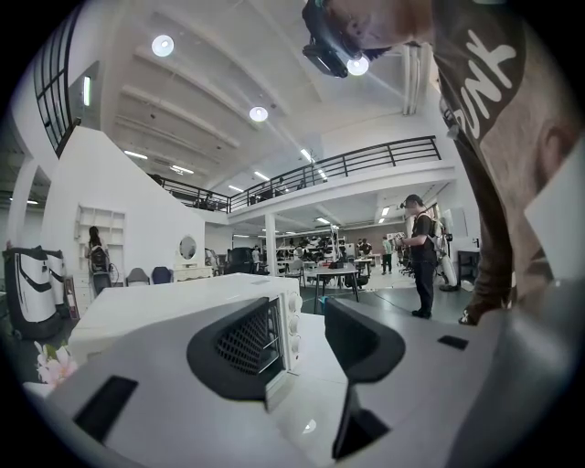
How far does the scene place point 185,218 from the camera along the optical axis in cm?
292.4

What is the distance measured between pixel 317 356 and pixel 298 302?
0.785 feet

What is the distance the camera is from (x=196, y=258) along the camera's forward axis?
3.071m

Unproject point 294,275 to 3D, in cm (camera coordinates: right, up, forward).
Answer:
(2.7, -116.2, 366.9)

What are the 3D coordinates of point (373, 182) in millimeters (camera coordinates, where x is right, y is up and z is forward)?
(1880, 1203, 2892)

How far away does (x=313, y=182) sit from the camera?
3962mm

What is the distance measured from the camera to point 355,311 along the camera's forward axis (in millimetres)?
70

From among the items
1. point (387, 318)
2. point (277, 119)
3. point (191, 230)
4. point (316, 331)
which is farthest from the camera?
point (277, 119)

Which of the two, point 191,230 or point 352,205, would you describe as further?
point 352,205

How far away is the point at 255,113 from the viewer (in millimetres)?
2882

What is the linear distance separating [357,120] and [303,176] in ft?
8.105

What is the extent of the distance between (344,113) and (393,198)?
295.6cm

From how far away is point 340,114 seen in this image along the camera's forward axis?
3205 millimetres

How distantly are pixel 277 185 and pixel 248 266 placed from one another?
3.738 m

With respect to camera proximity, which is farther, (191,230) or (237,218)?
(237,218)

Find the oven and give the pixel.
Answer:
(183, 306)

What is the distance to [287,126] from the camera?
376.4cm

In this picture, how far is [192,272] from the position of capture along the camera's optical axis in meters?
2.693
